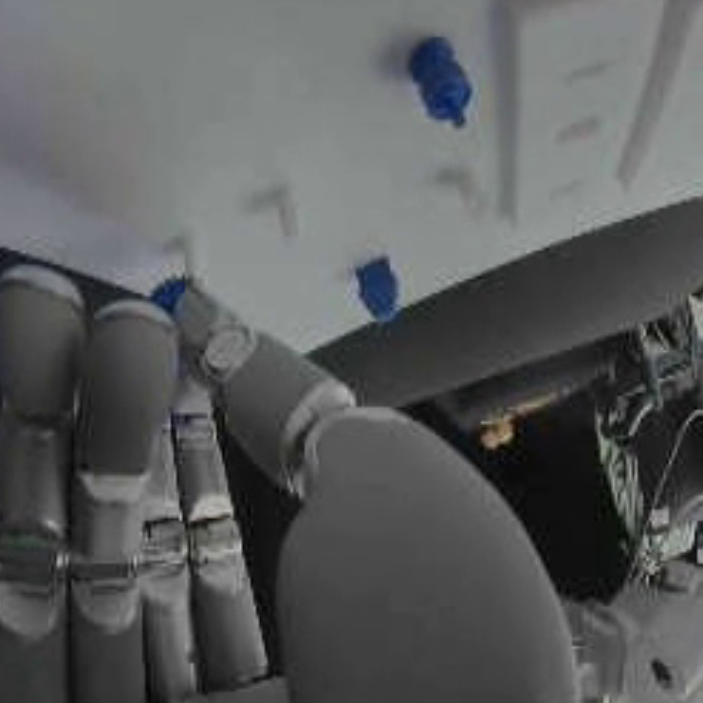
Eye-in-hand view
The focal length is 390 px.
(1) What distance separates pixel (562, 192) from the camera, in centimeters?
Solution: About 17.3 centimeters from the camera.
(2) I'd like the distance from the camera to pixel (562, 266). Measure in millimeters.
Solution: Around 288 millimeters.
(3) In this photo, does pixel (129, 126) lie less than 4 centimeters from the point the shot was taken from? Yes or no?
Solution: No
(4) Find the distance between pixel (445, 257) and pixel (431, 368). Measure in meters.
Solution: My estimate is 0.262 meters.
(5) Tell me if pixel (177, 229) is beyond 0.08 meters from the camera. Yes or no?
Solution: Yes
